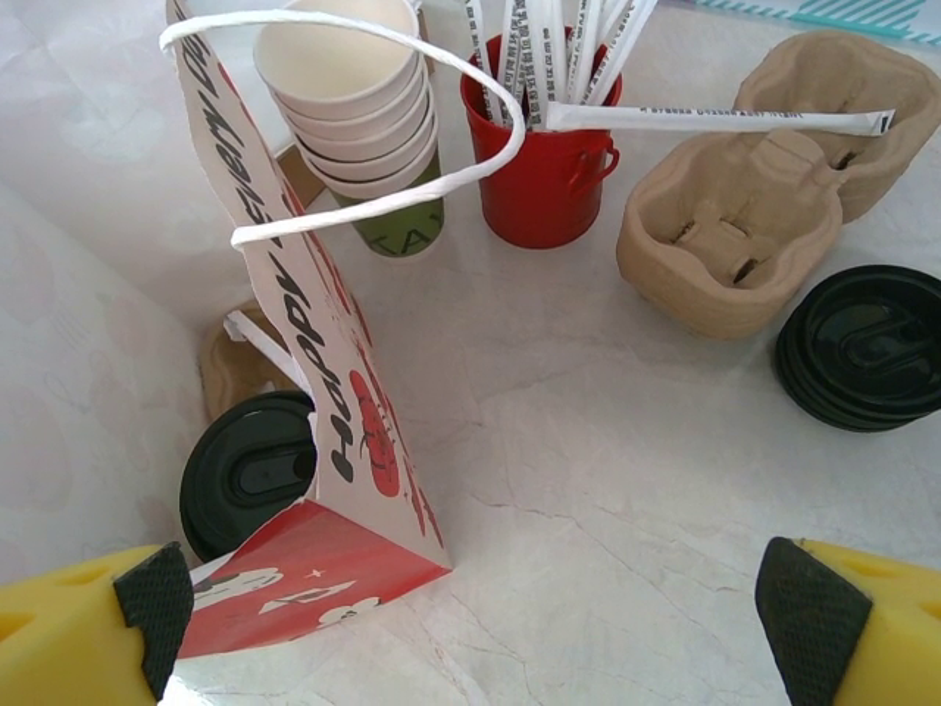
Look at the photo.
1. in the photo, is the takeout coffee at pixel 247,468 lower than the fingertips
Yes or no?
No.
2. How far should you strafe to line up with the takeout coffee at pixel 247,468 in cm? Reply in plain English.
From here, 9.9 centimeters to the left.
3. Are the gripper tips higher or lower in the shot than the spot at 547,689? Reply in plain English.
The gripper tips are higher in the shot.
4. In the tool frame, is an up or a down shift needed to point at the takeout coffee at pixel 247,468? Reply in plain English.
Move down.
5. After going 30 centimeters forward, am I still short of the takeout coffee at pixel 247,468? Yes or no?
no
